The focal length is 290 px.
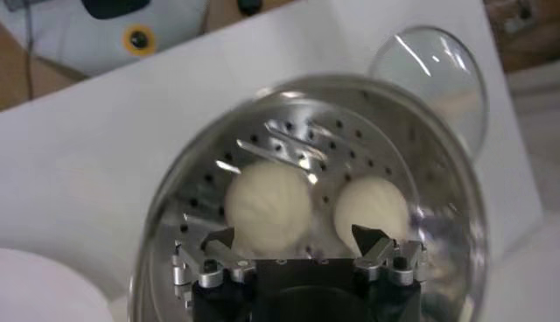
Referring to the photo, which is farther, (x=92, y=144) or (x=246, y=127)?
(x=92, y=144)

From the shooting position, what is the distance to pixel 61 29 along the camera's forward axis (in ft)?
2.497

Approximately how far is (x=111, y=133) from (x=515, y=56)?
1957 mm

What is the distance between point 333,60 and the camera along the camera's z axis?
45.0cm

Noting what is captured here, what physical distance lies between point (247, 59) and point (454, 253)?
0.343 m

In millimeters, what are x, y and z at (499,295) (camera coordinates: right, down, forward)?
(399, 237, 525)

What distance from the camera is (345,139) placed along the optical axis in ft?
0.948

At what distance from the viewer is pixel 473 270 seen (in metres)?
0.270

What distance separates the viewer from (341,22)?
0.454m

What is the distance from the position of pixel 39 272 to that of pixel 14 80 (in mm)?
936

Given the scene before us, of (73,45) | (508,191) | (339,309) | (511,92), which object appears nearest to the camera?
(339,309)

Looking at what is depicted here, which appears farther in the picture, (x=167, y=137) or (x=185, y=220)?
(x=167, y=137)

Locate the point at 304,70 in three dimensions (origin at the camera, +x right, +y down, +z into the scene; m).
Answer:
(0.033, -0.144, 0.434)

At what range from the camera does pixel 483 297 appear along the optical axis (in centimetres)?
27.0

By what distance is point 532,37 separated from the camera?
1.572m

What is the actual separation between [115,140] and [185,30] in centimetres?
65.0

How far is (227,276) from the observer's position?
152 mm

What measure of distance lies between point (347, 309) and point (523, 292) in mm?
581

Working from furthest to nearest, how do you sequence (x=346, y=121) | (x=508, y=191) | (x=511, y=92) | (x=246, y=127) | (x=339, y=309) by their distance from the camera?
(x=511, y=92), (x=508, y=191), (x=346, y=121), (x=246, y=127), (x=339, y=309)

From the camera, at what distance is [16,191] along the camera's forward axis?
31.4 cm

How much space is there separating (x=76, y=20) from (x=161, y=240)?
0.836 m

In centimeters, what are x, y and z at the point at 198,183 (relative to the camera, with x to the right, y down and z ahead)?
(-6.9, 1.4, 23.7)

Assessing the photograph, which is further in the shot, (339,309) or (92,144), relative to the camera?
(92,144)
